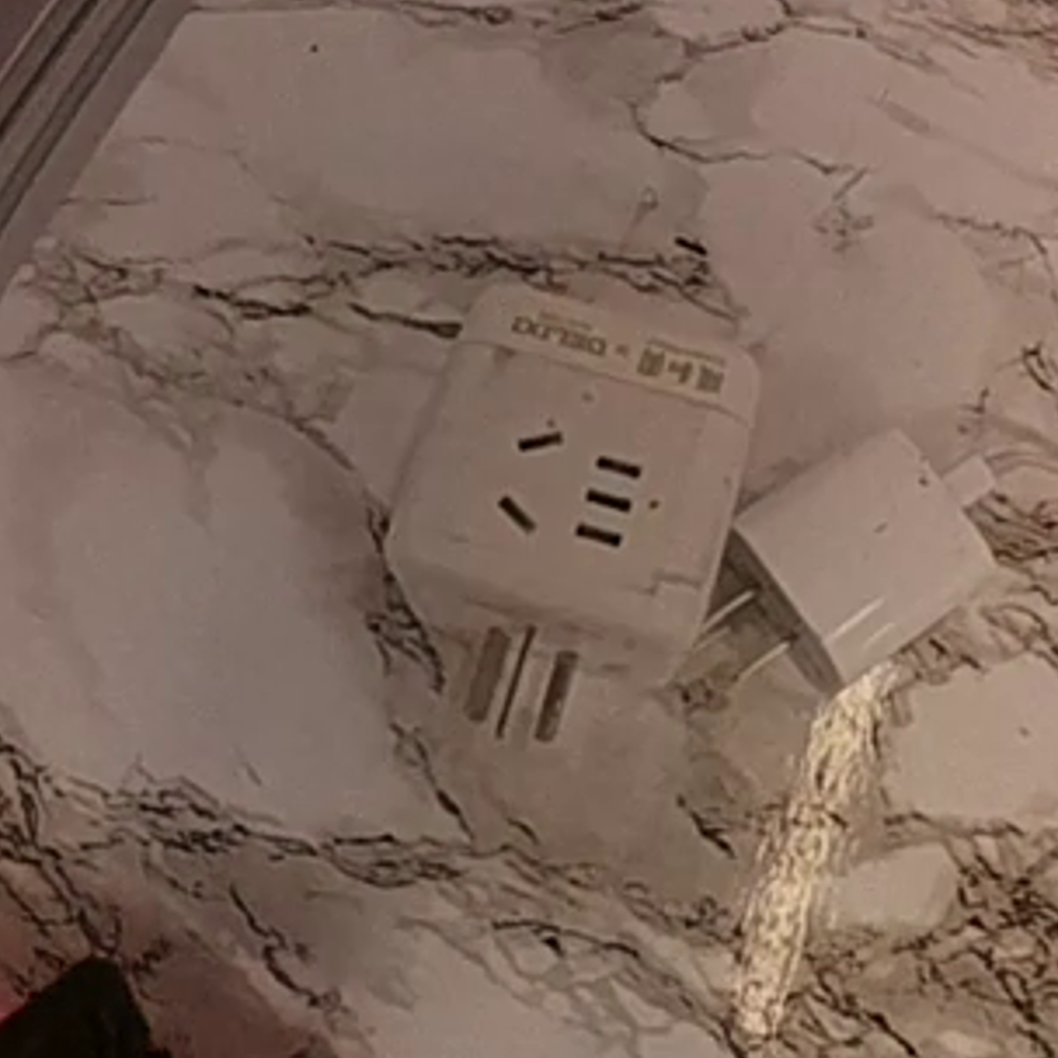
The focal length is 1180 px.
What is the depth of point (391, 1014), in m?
0.217
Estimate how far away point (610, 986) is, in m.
0.223
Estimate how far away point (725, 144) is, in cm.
29.8
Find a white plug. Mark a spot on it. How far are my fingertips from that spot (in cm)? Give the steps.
Where the fingertips would meet: at (642, 1035), depth ≈ 9.3 cm
White plug: at (565, 495), depth ≈ 20.1 cm
Forward = object depth - fingertip depth = 20.1 - 9.3 = 10.8 cm
Right of the fingertips ≈ -1.2 cm
Down from the fingertips ≈ -4.1 cm
Total distance = √(forward² + right² + down²) = √(10.8² + (-1.2)² + (-4.1)²) = 11.6 cm
